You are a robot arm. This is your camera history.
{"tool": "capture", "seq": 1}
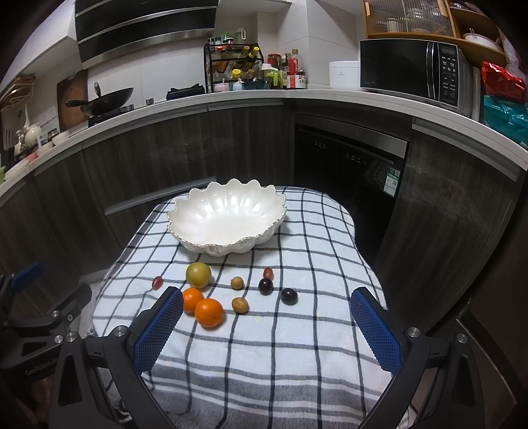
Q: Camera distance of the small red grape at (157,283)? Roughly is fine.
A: approx. 0.35 meters
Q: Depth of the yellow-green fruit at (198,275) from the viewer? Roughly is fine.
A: approx. 0.33 meters
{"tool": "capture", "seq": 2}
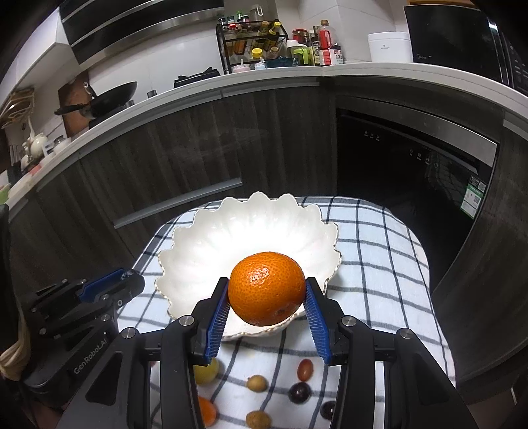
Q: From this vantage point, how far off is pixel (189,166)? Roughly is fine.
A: approx. 0.68 meters
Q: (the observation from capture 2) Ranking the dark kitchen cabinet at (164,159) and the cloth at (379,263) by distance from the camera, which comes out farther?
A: the dark kitchen cabinet
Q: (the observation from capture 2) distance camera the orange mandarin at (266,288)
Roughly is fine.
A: approx. 0.10 meters
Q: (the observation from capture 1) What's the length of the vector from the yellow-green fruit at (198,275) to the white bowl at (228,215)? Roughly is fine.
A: approx. 0.25 meters
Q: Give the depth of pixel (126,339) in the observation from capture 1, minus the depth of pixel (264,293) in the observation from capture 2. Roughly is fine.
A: -0.04 meters
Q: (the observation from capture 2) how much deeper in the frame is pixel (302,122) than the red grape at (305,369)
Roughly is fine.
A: approx. 0.50 meters
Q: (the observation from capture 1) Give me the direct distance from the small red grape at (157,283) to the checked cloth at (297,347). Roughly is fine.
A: approx. 0.28 meters
